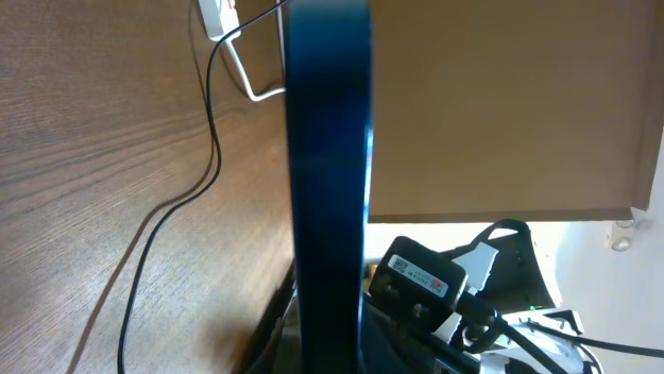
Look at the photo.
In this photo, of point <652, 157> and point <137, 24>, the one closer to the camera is point <137, 24>.
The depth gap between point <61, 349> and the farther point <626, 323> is 1991 millimetres.
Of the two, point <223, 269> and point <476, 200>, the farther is point <476, 200>.
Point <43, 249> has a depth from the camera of 235 millimetres.
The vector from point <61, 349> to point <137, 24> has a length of 288 millimetres.
